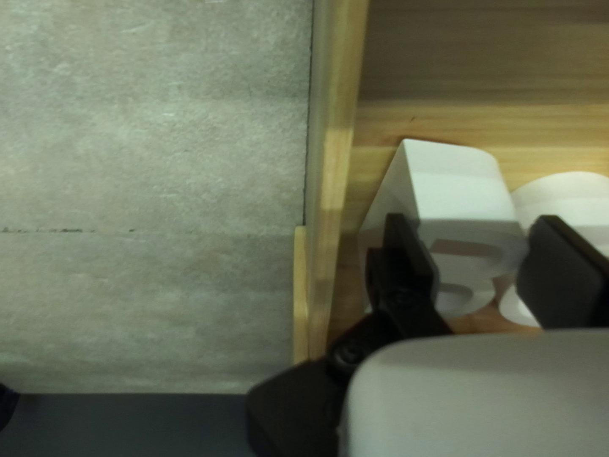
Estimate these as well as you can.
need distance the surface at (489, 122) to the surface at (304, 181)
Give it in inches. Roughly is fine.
Just about 3 inches.
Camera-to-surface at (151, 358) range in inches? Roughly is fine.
Approximately 16 inches.
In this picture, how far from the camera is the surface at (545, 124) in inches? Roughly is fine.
Somewhere near 7 inches.
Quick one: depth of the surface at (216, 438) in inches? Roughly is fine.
Roughly 19 inches from the viewpoint.
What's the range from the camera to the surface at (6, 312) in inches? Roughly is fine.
I'd say 13 inches.
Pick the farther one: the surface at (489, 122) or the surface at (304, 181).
Farther: the surface at (304, 181)
